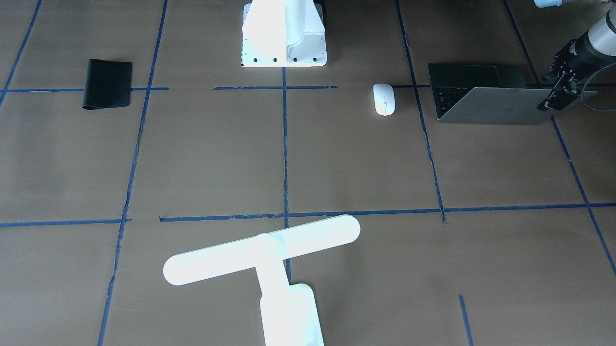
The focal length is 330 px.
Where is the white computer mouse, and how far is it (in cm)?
(383, 93), 97.4 cm
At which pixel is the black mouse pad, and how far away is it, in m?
(108, 83), 0.969 m
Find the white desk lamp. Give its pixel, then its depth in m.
(289, 314), 0.420 m
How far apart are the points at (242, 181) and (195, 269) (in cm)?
44.2
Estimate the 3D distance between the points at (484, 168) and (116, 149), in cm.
100.1
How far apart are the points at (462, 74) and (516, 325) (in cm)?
71.8
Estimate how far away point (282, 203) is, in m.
0.847
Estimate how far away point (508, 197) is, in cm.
88.3
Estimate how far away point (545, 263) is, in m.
0.814
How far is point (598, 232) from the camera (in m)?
0.853
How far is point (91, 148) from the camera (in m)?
0.885
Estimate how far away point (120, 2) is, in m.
1.116
